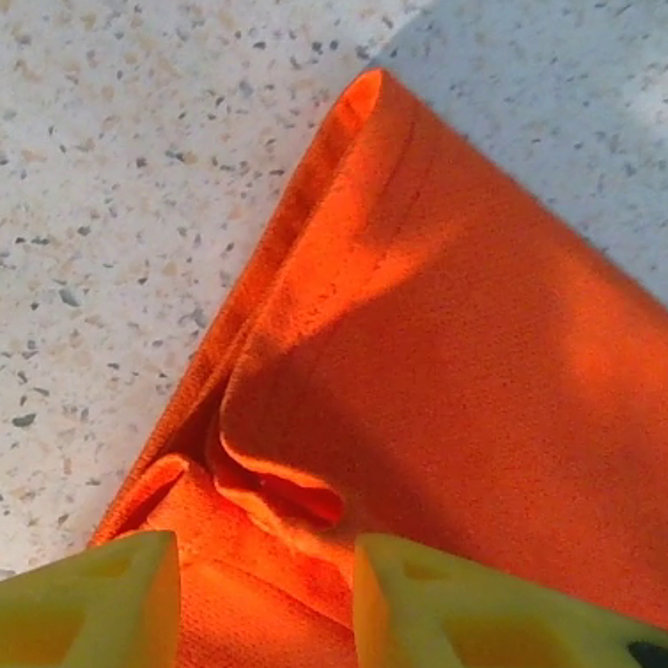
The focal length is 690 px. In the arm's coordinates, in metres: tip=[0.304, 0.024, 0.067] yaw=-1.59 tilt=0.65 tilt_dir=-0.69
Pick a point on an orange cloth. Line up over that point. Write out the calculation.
Orange cloth: pixel (426, 367)
Spot straight below the gripper: (172, 501)
Error right in the picture: about 0.060 m
Error up in the picture: about 0.024 m
Picture right, in the arm's axes = (cos(yaw), sin(yaw)) = (cos(-1.59), sin(-1.59)) = (-0.019, -1.000)
Picture up, in the arm's axes = (-sin(yaw), cos(yaw)) = (1.000, -0.019)
Move = error right * picture right + error up * picture up = 0.060 * (-0.019, -1.000) + 0.024 * (1.000, -0.019) = (0.023, -0.060) m
New position = tip + move = (0.304, 0.024) + (0.023, -0.060) = (0.327, -0.036) m
Distance to move = sqrt(0.023^2 + (-0.060)^2) = 0.064 m
Lined up before the move (within 0.02 m)? 0.064 >= 0.02, so no
